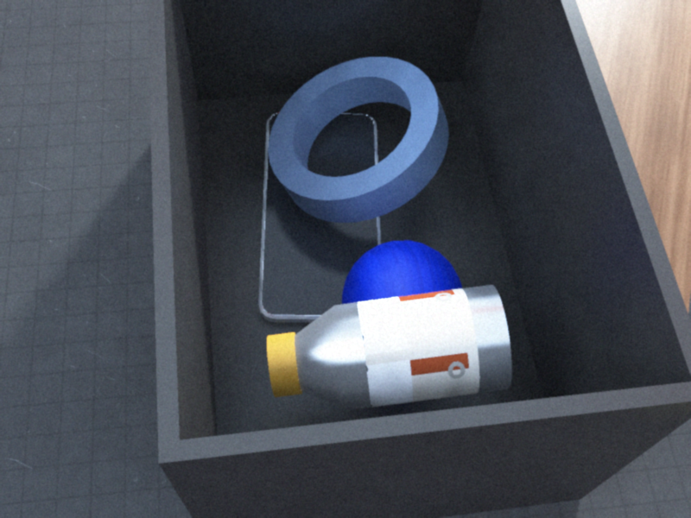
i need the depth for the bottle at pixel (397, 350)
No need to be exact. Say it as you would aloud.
three hundred seventy-two millimetres
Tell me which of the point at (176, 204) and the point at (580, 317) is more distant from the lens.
the point at (580, 317)
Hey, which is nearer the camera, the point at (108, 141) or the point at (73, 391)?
the point at (73, 391)
